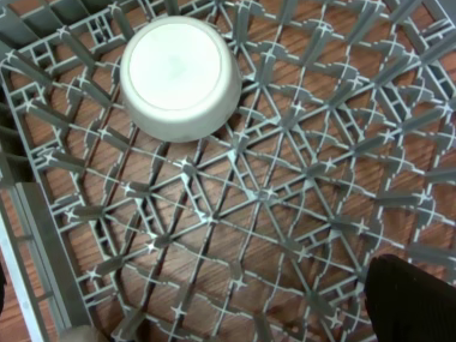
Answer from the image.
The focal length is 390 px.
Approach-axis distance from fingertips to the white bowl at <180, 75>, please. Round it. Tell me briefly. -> Looks like 0.25 meters.
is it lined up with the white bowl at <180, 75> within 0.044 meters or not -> Yes.
